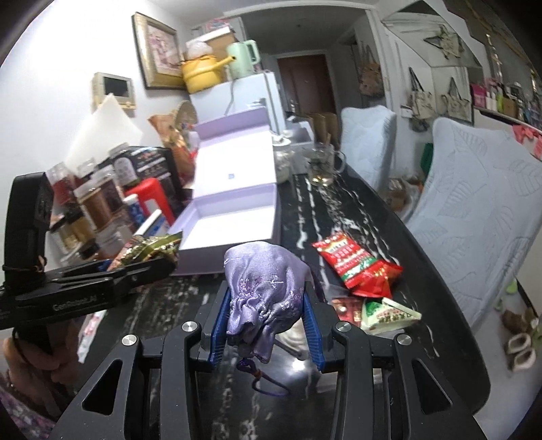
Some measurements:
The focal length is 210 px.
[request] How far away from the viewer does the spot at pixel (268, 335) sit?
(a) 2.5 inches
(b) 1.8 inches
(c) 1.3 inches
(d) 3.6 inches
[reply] d
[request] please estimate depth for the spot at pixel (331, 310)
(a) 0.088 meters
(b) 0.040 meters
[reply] a
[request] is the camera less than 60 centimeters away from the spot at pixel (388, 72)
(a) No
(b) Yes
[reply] a
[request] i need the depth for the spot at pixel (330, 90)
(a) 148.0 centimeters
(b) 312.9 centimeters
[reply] b
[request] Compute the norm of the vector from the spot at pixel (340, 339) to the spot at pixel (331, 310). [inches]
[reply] 0.8 inches
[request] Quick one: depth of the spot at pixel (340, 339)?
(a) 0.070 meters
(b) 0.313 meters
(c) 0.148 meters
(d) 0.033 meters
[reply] a
